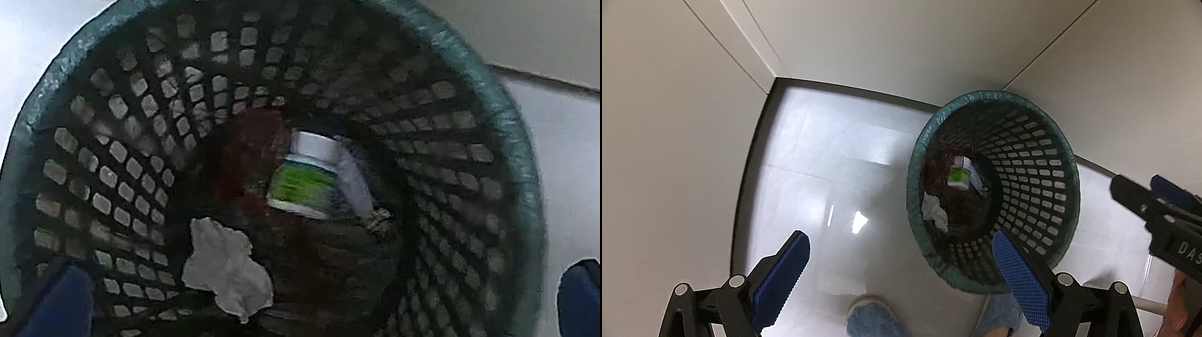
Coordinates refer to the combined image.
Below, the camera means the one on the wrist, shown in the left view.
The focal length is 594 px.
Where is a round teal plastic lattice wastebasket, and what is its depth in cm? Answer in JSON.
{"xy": [273, 240], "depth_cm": 49.4}
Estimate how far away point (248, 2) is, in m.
0.31
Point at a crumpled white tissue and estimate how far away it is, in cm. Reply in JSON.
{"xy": [227, 269], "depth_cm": 47.6}
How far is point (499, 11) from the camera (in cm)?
33.2
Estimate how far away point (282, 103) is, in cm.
46.3
